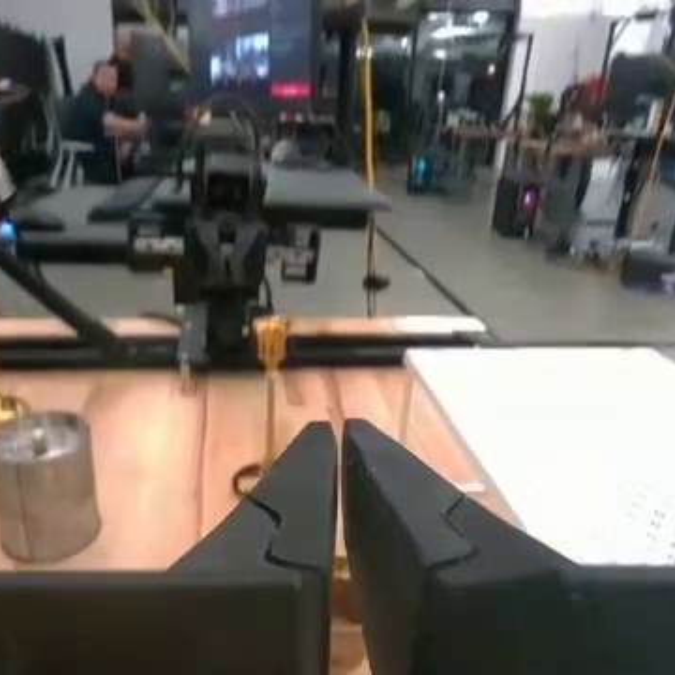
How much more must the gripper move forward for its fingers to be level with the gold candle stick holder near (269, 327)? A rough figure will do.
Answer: About 0.37 m.
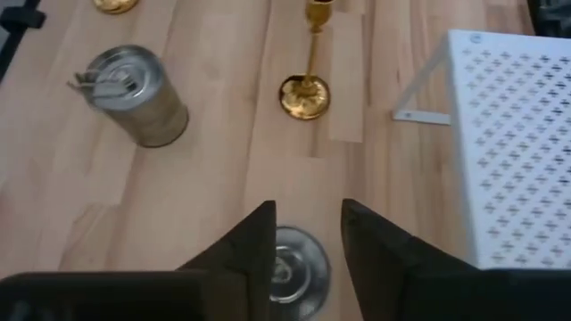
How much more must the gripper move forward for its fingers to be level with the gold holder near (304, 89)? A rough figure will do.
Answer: About 0.28 m.
